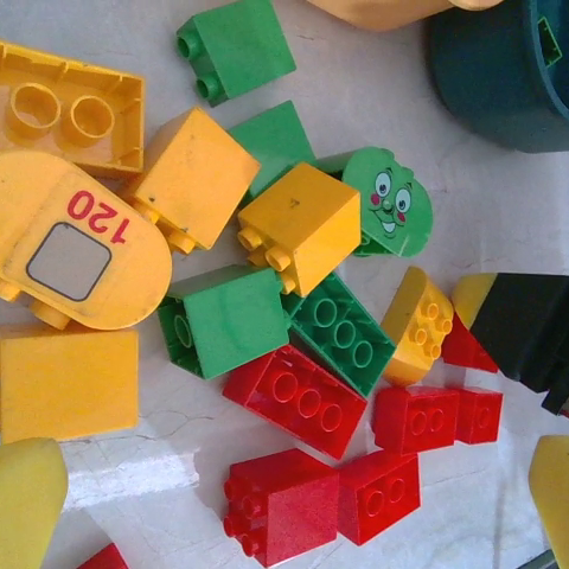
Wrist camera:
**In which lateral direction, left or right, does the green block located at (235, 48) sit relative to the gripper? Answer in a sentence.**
With respect to the fingers, the green block located at (235, 48) is located on the left.

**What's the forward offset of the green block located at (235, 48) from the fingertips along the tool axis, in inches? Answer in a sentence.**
Along the tool axis, the green block located at (235, 48) sits beyond the tool tip by 5.3 in.

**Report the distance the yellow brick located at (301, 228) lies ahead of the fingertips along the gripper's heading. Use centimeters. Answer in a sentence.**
Measured along the approach axis, the fingertips are short of the yellow brick located at (301, 228) by 9.9 cm.

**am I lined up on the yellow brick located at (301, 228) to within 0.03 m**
Yes

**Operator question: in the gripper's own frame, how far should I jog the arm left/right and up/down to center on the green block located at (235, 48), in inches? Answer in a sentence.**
The sideways and vertical offset from the gripper's axis to the green block located at (235, 48) is 0.9 in to the left and 3.0 in up.

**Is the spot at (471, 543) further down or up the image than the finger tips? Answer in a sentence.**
In the image, the spot at (471, 543) appears further down.

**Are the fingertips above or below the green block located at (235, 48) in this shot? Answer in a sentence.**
The fingertips appear below the green block located at (235, 48) in the shot.

